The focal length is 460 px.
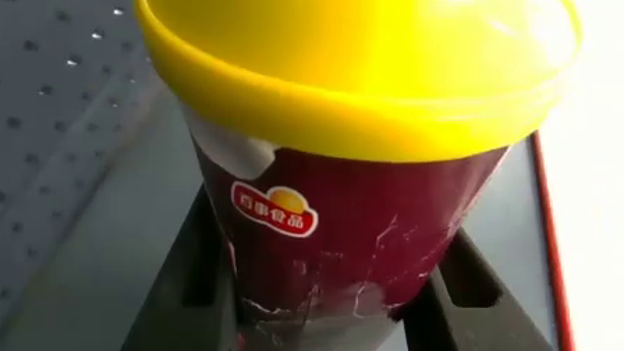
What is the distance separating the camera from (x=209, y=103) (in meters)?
0.055

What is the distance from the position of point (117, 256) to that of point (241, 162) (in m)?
0.226

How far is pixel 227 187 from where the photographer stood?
0.219ft

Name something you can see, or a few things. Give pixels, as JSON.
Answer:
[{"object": "can", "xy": [350, 55]}]

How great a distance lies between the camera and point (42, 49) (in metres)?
0.214

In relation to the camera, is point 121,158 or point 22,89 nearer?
point 22,89

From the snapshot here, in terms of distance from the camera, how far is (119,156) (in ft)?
1.004

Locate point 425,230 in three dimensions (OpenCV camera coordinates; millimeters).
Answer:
(16, 8, 67)

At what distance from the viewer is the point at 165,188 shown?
0.293m

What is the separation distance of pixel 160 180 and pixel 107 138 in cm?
4.4

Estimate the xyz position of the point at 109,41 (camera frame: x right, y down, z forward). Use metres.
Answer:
(-0.124, -0.082, 0.272)

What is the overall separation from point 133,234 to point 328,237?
23.1cm

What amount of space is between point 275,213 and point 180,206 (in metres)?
0.234

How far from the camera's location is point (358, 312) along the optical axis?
0.082 meters

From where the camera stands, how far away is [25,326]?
224 millimetres

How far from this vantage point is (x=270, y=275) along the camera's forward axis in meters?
0.076

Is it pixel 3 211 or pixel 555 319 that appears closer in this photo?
pixel 3 211

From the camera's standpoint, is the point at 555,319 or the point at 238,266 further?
the point at 555,319
